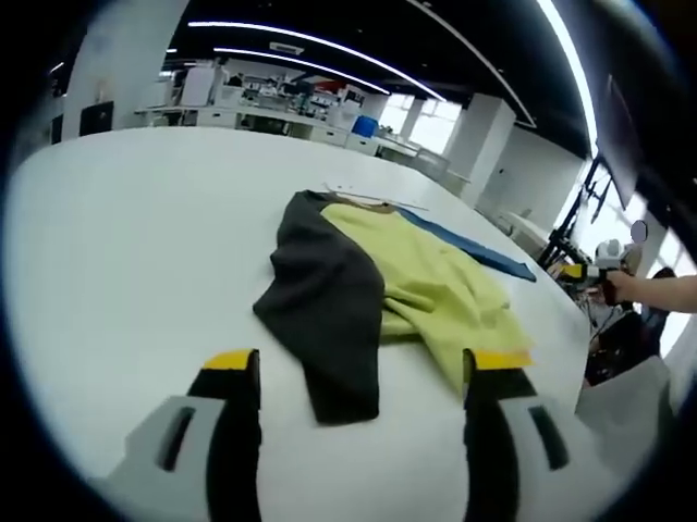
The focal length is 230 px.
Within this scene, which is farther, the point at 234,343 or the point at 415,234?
the point at 415,234

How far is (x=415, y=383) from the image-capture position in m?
0.17

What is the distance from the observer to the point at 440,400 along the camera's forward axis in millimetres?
158

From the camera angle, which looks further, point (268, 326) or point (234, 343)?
point (268, 326)

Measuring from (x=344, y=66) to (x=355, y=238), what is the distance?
702.0cm

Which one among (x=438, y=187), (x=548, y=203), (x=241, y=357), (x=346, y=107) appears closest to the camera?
(x=241, y=357)

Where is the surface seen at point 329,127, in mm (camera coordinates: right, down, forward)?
(-304, -1313, 2100)

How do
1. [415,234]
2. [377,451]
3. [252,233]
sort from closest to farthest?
[377,451] → [252,233] → [415,234]

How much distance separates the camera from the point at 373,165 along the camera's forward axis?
0.86 metres

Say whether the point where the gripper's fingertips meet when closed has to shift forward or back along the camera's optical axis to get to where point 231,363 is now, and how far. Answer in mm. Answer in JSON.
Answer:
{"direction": "back", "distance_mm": 39}

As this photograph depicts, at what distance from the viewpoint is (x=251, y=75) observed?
4.21 m

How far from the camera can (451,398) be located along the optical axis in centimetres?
16.2

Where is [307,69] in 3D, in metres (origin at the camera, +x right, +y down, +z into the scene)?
(-1.427, -5.187, 4.735)

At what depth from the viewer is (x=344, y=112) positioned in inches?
85.00

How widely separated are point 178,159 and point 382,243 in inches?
19.05

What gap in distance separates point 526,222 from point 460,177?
5.542ft

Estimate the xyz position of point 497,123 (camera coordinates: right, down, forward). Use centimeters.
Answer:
(268.6, -256.8, 334.2)

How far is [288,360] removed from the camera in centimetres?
15.1

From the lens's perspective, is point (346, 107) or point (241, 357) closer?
point (241, 357)

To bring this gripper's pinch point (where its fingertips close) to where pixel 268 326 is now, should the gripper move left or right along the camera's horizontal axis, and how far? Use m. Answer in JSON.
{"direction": "left", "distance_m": 0.069}

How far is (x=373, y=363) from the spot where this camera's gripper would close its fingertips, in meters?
0.05

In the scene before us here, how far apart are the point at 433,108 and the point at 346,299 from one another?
6787 millimetres

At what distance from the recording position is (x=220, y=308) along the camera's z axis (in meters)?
0.16

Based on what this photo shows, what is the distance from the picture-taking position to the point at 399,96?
5.95m

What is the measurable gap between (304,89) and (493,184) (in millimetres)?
5156

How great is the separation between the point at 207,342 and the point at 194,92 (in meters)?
2.37

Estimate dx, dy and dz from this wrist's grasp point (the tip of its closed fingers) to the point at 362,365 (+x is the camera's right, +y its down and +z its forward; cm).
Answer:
(0.5, 3.0, 3.0)
